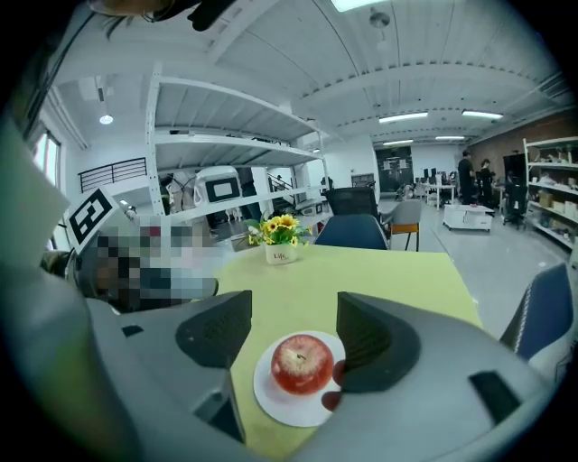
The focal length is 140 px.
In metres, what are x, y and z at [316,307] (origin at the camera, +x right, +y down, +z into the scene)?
(0.055, 0.181, 0.281)

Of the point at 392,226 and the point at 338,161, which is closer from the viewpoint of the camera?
the point at 392,226

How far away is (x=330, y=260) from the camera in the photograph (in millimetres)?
468

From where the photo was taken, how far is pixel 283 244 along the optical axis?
48.4cm

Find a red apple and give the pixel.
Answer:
(301, 363)

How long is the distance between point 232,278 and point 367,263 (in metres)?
0.464

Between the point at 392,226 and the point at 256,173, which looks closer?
the point at 392,226

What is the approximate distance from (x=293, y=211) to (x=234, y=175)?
1.396m

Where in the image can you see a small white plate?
(280,407)

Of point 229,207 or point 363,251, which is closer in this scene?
point 363,251

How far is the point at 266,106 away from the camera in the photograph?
40.08 inches

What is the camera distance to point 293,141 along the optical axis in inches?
82.96

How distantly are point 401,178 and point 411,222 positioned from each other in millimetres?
5061

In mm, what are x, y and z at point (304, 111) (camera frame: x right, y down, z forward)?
(290, -2654, 2563)

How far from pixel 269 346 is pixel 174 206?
56.07 inches

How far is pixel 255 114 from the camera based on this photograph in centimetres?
112.6

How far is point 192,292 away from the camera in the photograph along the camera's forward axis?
4.06 inches

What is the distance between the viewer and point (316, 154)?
1695 millimetres

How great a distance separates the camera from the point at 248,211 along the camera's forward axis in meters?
2.205
